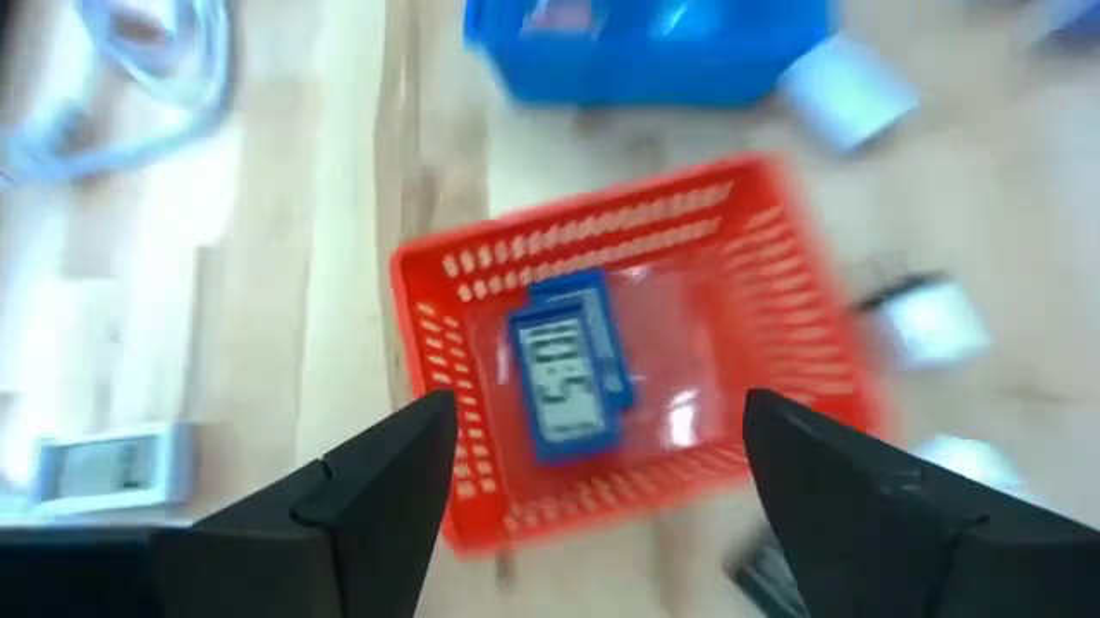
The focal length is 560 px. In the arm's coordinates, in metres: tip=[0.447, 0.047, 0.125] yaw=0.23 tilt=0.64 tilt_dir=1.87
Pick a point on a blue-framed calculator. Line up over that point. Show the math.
Blue-framed calculator: pixel (574, 421)
Going straight down, the gripper lands at: (597, 443)
Offset right in the image ≈ -0.008 m
Offset up in the image ≈ 0.008 m
Image right, in the arm's axes = (cos(yaw), sin(yaw)) = (cos(0.23), sin(0.23)) = (0.974, 0.228)
Image up, in the arm's axes = (-sin(yaw), cos(yaw)) = (-0.228, 0.974)
Move = offset right × image right + offset up × image up = -0.008 × (0.974, 0.228) + 0.008 × (-0.228, 0.974) = (-0.010, 0.006) m
Goal = tip + move = (0.447, 0.047) + (-0.010, 0.006) = (0.437, 0.053) m
Distance to move = √((-0.010)² + 0.006²) = 0.012 m
Lined up before moving (within 0.02 m)? 0.012 < 0.02, so yes
